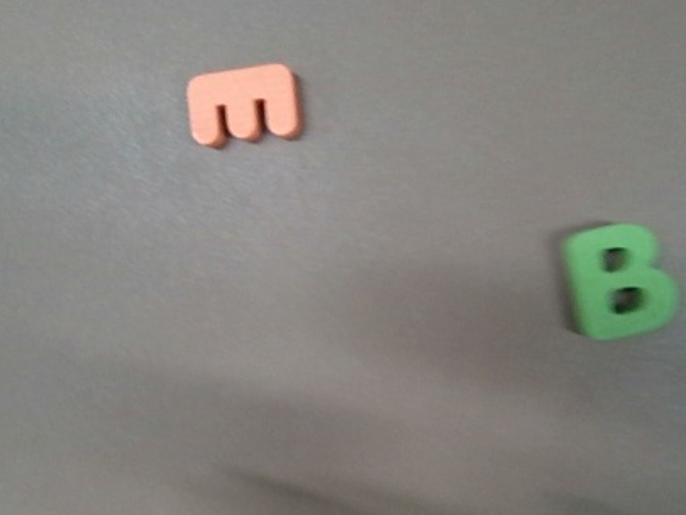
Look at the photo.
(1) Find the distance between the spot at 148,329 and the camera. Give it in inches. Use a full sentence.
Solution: Seen from the camera, the spot at 148,329 lies at a depth of 8.3 inches.
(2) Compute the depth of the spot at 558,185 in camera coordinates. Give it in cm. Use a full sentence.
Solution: Relative to the camera, the spot at 558,185 sits at a depth of 19.4 centimeters.
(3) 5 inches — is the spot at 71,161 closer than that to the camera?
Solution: No
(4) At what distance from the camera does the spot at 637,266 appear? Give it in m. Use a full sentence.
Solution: Along the camera's viewing axis, the spot at 637,266 is 0.183 meters out.
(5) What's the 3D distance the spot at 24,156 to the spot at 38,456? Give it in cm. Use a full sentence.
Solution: The real-world distance between the spot at 24,156 and the spot at 38,456 is approximately 10.1 centimeters.
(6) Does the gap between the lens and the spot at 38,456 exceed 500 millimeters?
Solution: No
